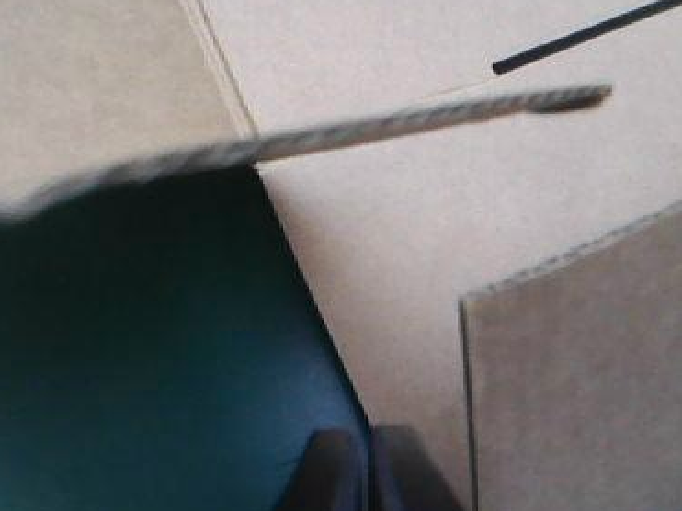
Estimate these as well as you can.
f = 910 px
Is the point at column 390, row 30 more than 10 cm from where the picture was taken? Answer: yes
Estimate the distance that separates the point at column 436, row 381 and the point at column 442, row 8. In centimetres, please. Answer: 8.9 cm
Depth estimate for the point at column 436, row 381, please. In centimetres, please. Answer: 20.1 cm
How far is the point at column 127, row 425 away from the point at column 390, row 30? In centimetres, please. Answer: 10.9 cm
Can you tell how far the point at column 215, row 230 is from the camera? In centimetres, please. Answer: 20.3 cm
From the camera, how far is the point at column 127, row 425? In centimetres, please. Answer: 19.2 cm
